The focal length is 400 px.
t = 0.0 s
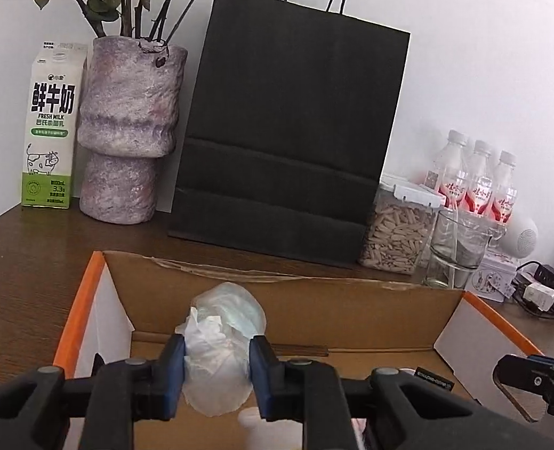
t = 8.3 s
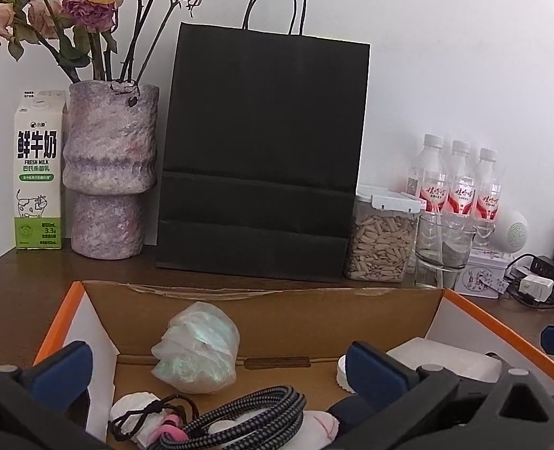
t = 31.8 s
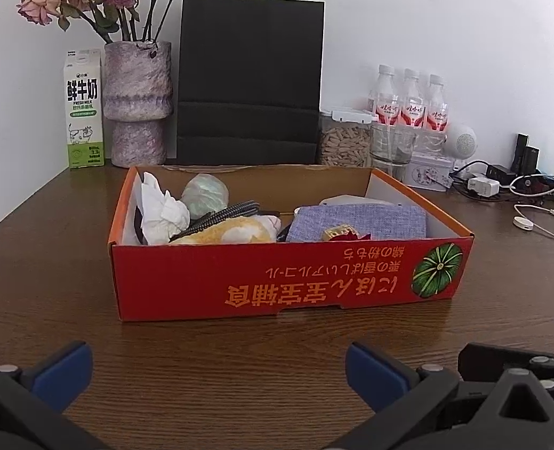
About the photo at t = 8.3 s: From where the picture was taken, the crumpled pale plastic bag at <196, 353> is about 24 centimeters away.
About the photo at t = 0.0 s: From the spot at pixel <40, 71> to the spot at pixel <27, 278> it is 29 centimeters.
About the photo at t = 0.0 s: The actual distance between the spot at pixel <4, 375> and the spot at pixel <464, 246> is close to 55 centimeters.
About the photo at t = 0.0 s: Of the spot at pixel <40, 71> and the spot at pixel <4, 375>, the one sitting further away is the spot at pixel <40, 71>.
